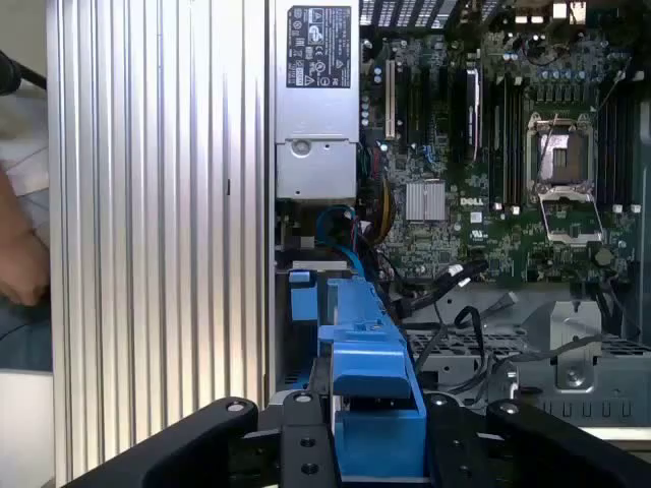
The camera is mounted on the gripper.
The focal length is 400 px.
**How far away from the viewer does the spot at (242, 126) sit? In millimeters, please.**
approximately 485 millimeters

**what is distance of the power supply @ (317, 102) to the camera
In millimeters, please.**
approximately 312 millimeters

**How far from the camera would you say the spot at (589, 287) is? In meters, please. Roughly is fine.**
approximately 0.46 meters

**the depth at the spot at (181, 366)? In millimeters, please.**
approximately 493 millimeters

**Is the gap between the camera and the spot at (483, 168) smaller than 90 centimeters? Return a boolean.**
true

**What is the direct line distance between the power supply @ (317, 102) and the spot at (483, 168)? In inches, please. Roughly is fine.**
approximately 9 inches

